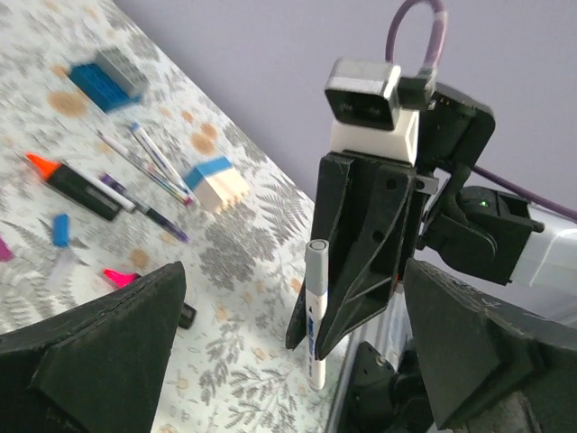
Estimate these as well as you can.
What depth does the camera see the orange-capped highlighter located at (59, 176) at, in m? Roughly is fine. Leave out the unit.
0.37
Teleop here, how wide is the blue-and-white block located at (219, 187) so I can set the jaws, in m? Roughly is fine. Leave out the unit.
0.07
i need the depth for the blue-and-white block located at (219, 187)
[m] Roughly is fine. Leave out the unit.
0.50
